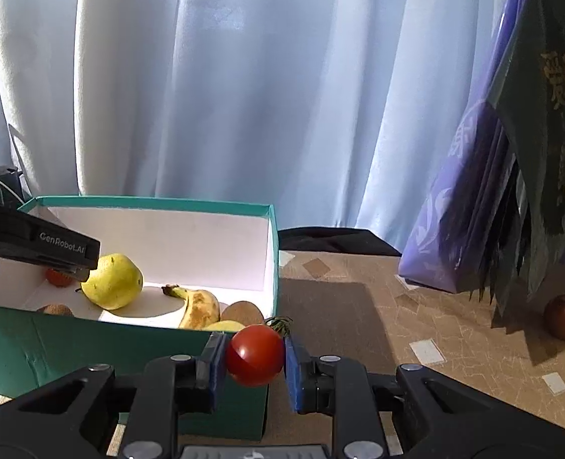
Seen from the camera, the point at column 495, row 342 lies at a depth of 37.7 centimeters.
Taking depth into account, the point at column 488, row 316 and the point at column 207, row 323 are 34.9 centimeters apart.
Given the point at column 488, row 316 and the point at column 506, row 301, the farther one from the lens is the point at column 488, row 316.
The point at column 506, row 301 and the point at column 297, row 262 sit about 28.7 centimeters from each other.
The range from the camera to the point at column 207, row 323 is 32.7 centimeters.
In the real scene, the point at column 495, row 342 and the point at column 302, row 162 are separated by 39.8 centimeters, point to point.
